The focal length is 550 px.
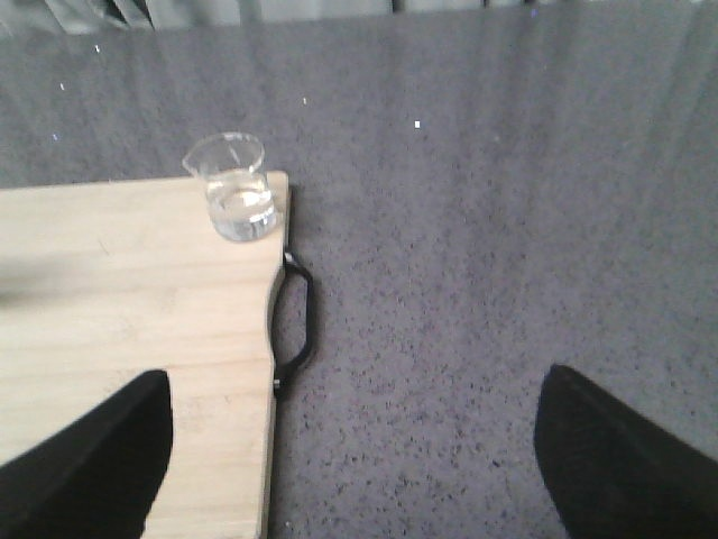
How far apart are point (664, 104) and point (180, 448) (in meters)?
0.482

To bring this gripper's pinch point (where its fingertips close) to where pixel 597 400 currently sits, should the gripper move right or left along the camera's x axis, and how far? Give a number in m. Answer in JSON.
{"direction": "right", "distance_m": 0.041}

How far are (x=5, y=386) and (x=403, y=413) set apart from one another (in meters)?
0.224

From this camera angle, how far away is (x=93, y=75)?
1.943ft

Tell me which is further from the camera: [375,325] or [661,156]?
[661,156]

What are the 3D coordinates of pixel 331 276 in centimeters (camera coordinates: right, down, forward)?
(-2.2, 1.3, 37.9)

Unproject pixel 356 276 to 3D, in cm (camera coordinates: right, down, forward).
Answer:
(-0.5, 1.3, 37.8)

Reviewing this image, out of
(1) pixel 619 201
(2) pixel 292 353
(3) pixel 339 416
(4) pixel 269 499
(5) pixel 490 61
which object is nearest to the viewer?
(4) pixel 269 499

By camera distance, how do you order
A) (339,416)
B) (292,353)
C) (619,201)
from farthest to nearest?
(619,201) → (292,353) → (339,416)

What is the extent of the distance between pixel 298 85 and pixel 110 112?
18.5 cm

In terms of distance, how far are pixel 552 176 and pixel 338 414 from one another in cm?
25.9

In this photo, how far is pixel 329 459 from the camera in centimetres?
29.0

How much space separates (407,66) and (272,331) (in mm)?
347

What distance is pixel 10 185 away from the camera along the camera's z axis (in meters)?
0.467

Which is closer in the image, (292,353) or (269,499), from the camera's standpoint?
(269,499)

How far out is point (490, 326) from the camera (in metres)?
0.343

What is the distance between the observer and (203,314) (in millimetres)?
339

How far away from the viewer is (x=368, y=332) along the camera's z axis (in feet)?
1.131

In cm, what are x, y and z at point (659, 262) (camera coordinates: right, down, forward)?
(19.8, 0.3, 37.1)

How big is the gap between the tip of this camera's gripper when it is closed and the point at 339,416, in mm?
198

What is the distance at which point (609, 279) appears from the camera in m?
0.364

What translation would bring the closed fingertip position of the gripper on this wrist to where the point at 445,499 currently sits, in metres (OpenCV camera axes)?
(0.040, 0.087, 0.156)

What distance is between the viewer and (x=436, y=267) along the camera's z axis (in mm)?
379

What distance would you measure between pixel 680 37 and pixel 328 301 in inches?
19.25

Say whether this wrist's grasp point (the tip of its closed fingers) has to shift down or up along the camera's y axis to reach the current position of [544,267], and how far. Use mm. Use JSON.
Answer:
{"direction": "up", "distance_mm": 25}

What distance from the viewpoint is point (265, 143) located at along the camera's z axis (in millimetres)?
492

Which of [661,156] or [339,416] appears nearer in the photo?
[339,416]
